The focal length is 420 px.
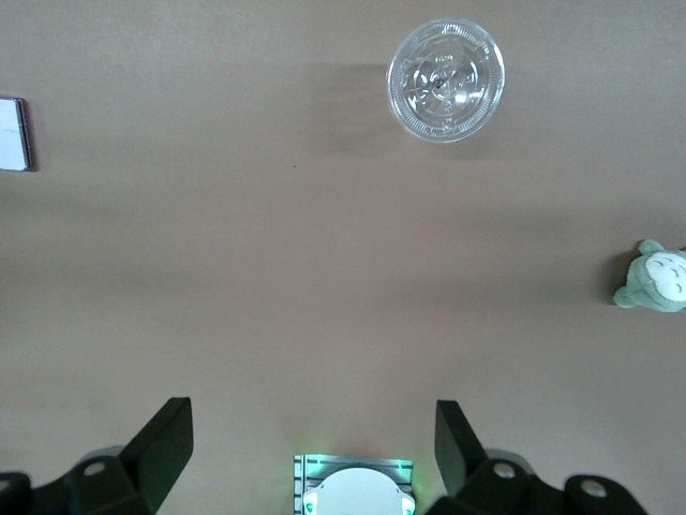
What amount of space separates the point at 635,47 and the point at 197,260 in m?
0.586

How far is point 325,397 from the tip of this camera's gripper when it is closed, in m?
0.499

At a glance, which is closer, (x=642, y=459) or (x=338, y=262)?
(x=338, y=262)

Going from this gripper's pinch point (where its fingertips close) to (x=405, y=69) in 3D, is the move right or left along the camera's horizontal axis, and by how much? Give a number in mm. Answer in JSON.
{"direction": "right", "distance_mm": 61}

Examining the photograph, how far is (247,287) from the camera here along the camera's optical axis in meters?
0.577

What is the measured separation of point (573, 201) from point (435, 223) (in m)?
0.175

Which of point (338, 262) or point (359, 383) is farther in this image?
point (359, 383)

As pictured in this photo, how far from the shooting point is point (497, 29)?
0.458 meters

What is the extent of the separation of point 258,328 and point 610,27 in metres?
0.568

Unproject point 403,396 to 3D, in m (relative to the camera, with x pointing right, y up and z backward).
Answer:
(0.088, -0.210, -0.633)

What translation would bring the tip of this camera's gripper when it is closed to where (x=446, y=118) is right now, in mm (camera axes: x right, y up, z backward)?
(98, 181, -194)

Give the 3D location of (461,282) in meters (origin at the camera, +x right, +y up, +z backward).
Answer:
(0.157, -0.032, -0.564)

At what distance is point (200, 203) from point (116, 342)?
0.263 m

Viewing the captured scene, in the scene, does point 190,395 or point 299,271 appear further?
point 190,395

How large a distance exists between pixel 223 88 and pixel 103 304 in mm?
353

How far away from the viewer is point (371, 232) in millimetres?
544

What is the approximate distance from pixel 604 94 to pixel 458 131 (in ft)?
0.810

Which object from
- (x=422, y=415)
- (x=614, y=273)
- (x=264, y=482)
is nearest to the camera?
(x=614, y=273)

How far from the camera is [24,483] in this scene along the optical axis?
0.380 feet

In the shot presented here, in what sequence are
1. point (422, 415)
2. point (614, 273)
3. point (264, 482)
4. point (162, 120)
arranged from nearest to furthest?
point (162, 120), point (614, 273), point (422, 415), point (264, 482)

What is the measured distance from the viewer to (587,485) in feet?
0.315

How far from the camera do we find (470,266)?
556 millimetres

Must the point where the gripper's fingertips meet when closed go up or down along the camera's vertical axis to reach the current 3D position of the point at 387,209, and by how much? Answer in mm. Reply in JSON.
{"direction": "up", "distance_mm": 123}

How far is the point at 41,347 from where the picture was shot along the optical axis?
24.54 inches

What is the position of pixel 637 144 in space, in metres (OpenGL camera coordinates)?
(0.351, 0.138, -0.494)

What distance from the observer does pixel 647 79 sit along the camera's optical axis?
47.0 centimetres

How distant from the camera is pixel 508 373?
61.3 centimetres
